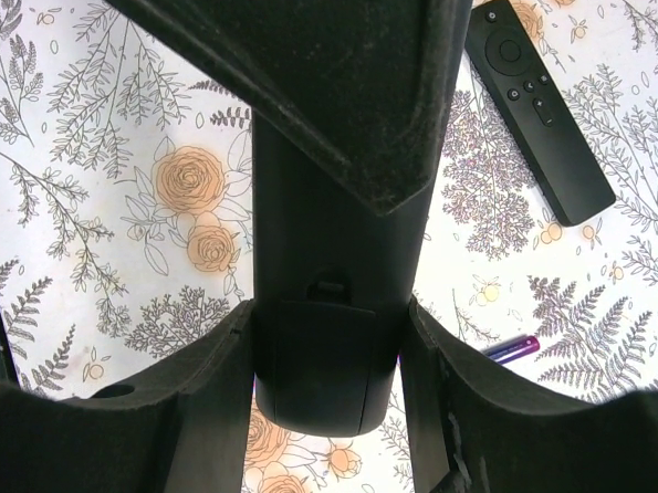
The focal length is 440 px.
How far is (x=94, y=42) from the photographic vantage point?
0.250m

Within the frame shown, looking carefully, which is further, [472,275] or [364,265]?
[472,275]

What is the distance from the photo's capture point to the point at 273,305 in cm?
11.8

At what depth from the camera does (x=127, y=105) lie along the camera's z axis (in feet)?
0.817

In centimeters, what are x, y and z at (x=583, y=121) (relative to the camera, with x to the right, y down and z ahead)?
(16.9, -8.4, 28.5)

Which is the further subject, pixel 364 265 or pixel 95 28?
pixel 95 28

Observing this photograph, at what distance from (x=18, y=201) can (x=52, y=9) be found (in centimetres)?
11.2

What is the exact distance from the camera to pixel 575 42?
11.42 inches

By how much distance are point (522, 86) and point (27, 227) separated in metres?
0.299

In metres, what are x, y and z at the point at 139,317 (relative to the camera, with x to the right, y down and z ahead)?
(-0.104, 0.039, 0.239)

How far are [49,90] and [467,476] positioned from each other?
280 mm

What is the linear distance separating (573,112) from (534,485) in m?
0.295

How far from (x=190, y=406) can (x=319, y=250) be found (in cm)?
5.0

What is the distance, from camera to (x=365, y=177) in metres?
0.075

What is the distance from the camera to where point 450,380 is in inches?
3.21

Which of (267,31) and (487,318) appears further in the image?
(487,318)

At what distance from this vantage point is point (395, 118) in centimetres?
6.9

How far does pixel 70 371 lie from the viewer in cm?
23.2

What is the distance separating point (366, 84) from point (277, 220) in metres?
0.048

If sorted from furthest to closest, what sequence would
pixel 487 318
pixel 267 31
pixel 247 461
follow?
pixel 487 318 > pixel 247 461 > pixel 267 31

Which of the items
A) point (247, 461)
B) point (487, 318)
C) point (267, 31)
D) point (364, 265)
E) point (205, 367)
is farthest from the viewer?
point (487, 318)

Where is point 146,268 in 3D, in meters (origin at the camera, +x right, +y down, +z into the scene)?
(-0.101, 0.012, 0.242)

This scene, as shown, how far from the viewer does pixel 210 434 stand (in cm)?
8.1
